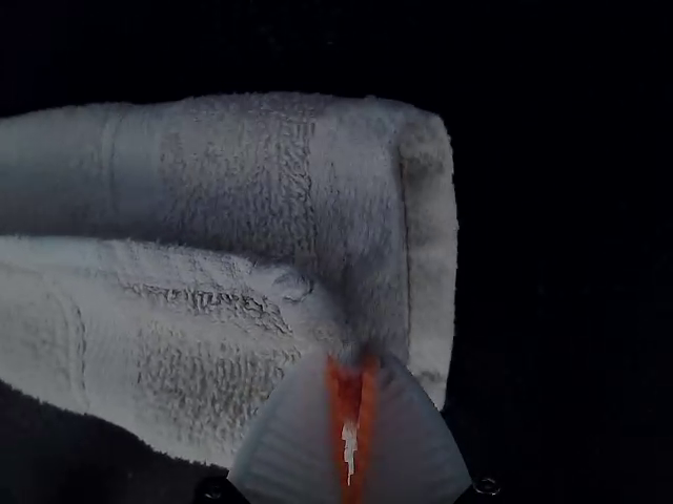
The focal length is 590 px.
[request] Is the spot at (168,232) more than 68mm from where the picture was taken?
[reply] Yes
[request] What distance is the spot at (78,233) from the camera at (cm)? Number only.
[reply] 15.3
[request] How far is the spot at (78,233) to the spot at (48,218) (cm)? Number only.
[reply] 1.3
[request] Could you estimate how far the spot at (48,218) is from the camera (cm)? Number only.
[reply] 15.4
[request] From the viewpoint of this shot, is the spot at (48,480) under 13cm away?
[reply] No
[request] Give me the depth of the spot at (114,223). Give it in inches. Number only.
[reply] 5.9
